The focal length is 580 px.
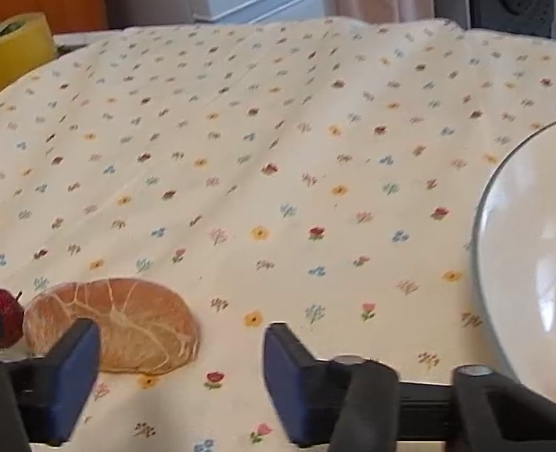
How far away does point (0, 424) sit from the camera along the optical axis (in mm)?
69

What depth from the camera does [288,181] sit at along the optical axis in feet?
0.947

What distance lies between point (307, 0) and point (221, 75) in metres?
0.763

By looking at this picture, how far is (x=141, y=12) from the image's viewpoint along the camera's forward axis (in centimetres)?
105.1

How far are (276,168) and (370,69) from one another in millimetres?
118

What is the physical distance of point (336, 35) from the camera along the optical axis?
1.348 feet

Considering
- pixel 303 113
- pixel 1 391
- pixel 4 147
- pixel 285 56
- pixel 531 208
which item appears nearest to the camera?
pixel 1 391

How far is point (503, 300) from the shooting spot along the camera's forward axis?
17.6 cm

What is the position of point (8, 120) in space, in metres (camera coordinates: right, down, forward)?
(-0.190, -0.075, 0.378)

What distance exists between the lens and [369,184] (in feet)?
0.937

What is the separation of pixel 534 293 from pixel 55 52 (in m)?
0.450

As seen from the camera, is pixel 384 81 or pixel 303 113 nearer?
pixel 303 113

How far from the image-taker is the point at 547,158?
22.3 cm

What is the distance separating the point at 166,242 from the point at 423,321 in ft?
0.413

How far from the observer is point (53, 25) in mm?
1008

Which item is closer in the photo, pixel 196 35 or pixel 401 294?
pixel 401 294

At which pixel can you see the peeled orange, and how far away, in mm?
[121,325], 213 mm

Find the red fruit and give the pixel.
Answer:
[6, 309]

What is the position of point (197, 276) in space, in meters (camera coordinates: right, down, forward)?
(-0.034, 0.022, 0.248)

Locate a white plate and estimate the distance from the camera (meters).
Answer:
(545, 217), 0.214 meters
